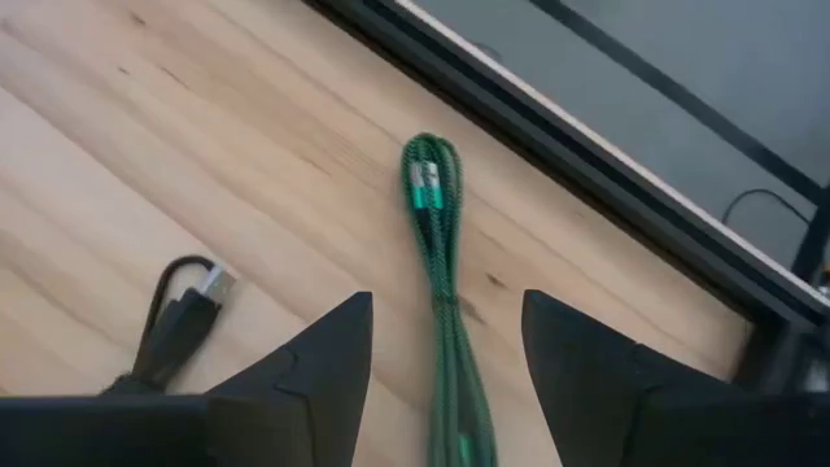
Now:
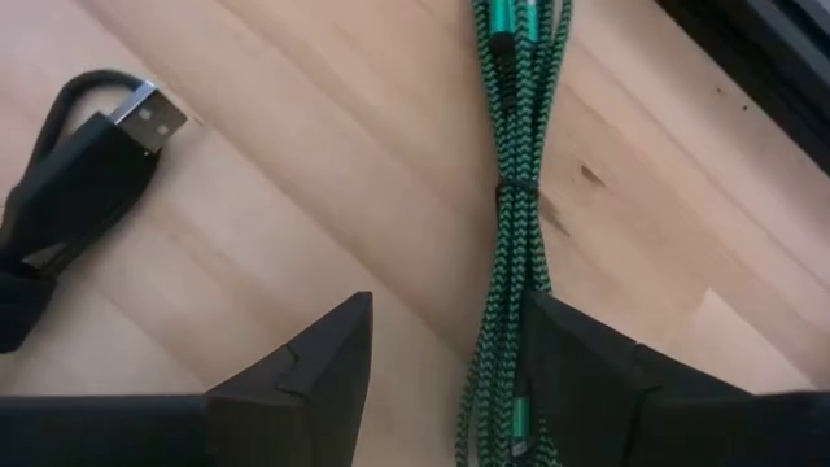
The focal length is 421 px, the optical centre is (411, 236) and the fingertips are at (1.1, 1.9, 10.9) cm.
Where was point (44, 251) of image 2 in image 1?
[159, 373]
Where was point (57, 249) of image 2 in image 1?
[166, 371]
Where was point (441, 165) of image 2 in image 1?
[395, 289]
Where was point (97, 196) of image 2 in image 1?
[189, 336]
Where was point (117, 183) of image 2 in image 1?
[200, 326]
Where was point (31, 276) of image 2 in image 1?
[152, 389]
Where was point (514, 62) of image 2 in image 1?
[430, 223]
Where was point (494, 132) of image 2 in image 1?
[426, 264]
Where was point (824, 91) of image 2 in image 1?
[638, 216]
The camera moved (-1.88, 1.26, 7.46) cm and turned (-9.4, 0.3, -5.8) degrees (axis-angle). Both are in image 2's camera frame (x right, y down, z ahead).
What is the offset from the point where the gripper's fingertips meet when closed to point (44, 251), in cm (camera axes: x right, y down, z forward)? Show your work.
Same point in image 1: (159, 373)
Lens distortion: small
Corrected for the turn = (159, 373) rotated by (9.4, -0.3, 5.8) degrees = (156, 275)
Disparity in x = 156 − 44 = 112 px
Pixels from centre = 156 − 411 = -255 px
Depth = (focal length × move right − pixels from centre × move ahead) ÷ disparity = (421 × (-1.88) − (-255) × 7.46) ÷ 112 = (-791.48 − (-1902.3)) ÷ 112 = 1110.82 ÷ 112 = 9.9 cm
Right of the camera ≈ -8.8 cm
Down from the camera ≈ 0.3 cm
Offset = (right, down, depth) − fingertips = (-8.8, 0.3, 9.9) − (1.1, 1.9, 10.9) = (-9.9, -1.6, -1.0) cm
Would closing now pinch that exact spot? no
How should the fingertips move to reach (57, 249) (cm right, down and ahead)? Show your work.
Same point in image 1: (166, 371)
Lens distortion: small
Corrected for the turn = (166, 371) rotated by (9.4, -0.3, 5.8) degrees = (163, 274)
Disparity in x = 163 − 57 = 106 px
Pixels from centre = 163 − 411 = -248 px
Depth = (focal length × move right − pixels from centre × move ahead) ÷ disparity = (421 × (-1.88) − (-248) × 7.46) ÷ 106 = (-791.48 − (-1850.08)) ÷ 106 = 1058.6 ÷ 106 = 10.0 cm
Right of the camera = (x − centre x) × depth ÷ focal length = (57 − 411) × 10.0 ÷ 421 = -8.4 cm
Down from the camera = (y − centre y) × depth ÷ focal length = (249 − 236) × 10.0 ÷ 421 = 0.3 cm
Offset = (right, down, depth) − fingertips = (-8.4, 0.3, 10.0) − (1.1, 1.9, 10.9) = (-9.5, -1.6, -0.9) cm
Would closing now pinch that exact spot? no
